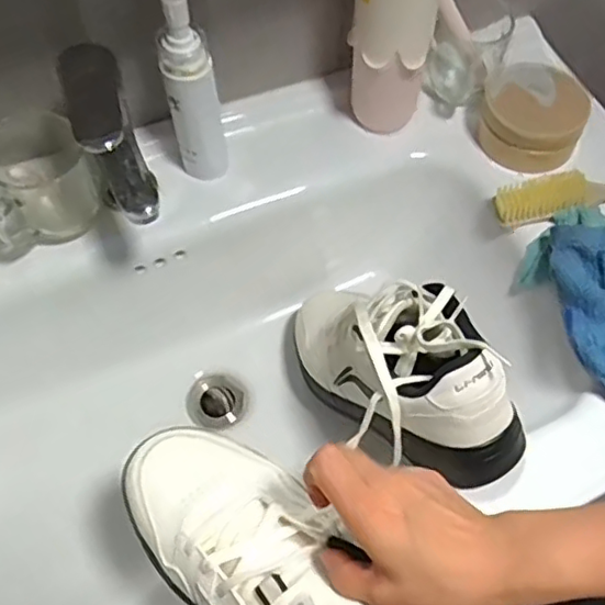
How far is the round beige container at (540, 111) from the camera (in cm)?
69.3
